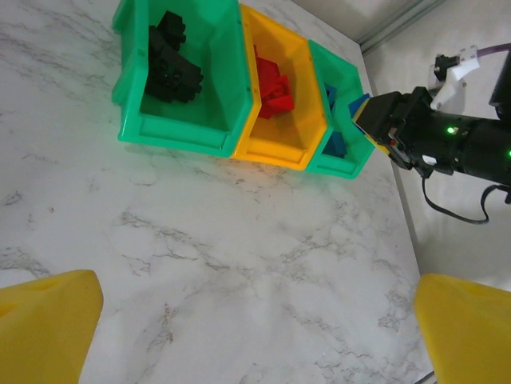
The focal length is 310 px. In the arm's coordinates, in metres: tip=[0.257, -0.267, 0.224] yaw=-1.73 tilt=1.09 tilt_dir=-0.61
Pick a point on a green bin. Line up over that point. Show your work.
Green bin: pixel (165, 124)
Where the gripper would land: (86, 309)
Error right in the image ≈ 0.024 m
Error up in the image ≈ 0.162 m
Image right, in the arm's axes = (cos(yaw), sin(yaw)) = (cos(-1.73), sin(-1.73)) = (-0.159, -0.987)
Image up, in the arm's axes = (-sin(yaw), cos(yaw)) = (0.987, -0.159)
Move = error right × image right + error up × image up = 0.024 × (-0.159, -0.987) + 0.162 × (0.987, -0.159) = (0.156, -0.049) m
Goal = tip + move = (0.257, -0.267) + (0.156, -0.049) = (0.413, -0.316) m
Distance to move = √(0.156² + (-0.049)²) = 0.164 m
Lined up to begin with (within 0.02 m)? 0.164 ≥ 0.02, so no
